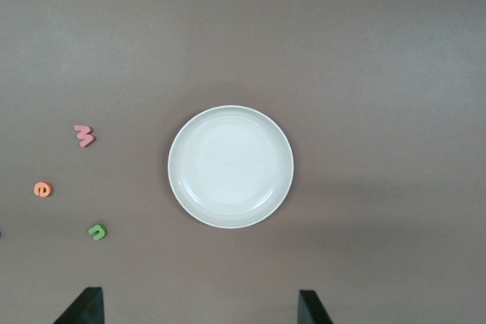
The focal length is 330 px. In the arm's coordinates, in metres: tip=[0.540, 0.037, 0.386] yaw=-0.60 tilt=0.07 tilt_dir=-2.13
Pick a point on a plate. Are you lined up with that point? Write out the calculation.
Plate: at (229, 157)
Where the gripper would land: (215, 168)
Gap right in the picture ≈ 0.023 m
Gap up in the picture ≈ 0.017 m
Picture right, in the arm's axes = (cos(yaw), sin(yaw)) = (cos(-0.60), sin(-0.60)) = (0.825, -0.565)
Picture up, in the arm's axes = (-sin(yaw), cos(yaw)) = (0.565, 0.825)
Move = gap right · picture right + gap up · picture up = 0.023 · (0.825, -0.565) + 0.017 · (0.565, 0.825) = (0.029, 0.001) m
Target = tip + move = (0.540, 0.037) + (0.029, 0.001) = (0.569, 0.038) m
Length of the move = √(0.029² + 0.001²) = 0.029 m
Lined up (within 0.02 m)? 0.029 ≥ 0.02, so no
